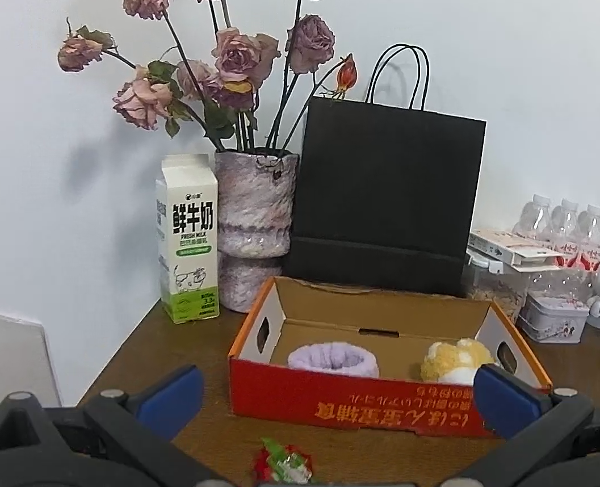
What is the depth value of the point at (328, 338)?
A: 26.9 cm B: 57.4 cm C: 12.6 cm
B: 57.4 cm
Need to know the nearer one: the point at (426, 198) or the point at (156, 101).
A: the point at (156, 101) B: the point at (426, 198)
A: the point at (156, 101)
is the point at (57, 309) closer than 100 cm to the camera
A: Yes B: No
A: Yes
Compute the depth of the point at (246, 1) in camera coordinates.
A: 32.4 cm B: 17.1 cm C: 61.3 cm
C: 61.3 cm
